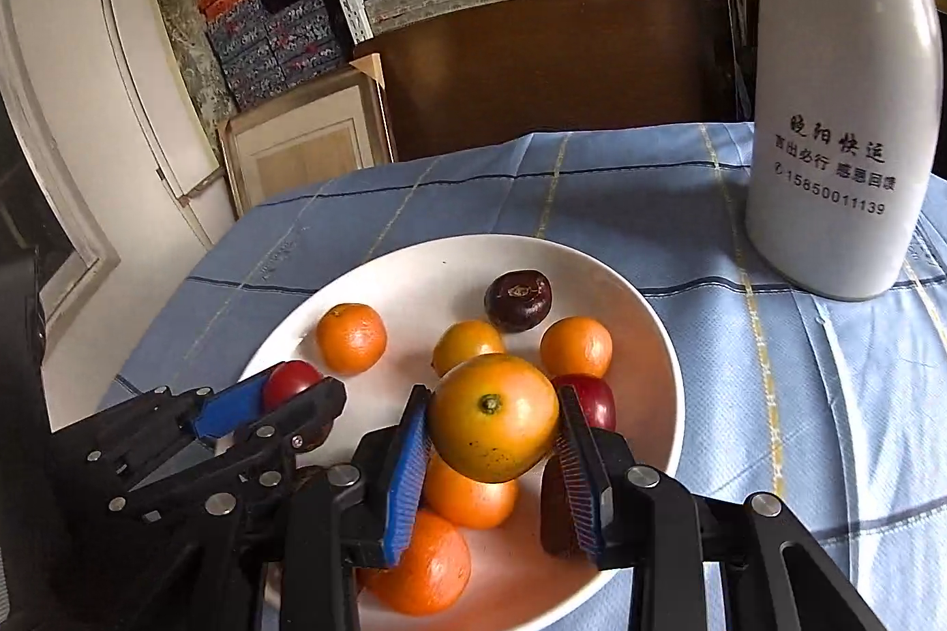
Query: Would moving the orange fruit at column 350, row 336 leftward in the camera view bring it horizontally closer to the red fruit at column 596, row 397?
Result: no
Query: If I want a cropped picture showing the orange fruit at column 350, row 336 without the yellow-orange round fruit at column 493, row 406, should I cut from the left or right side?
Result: right
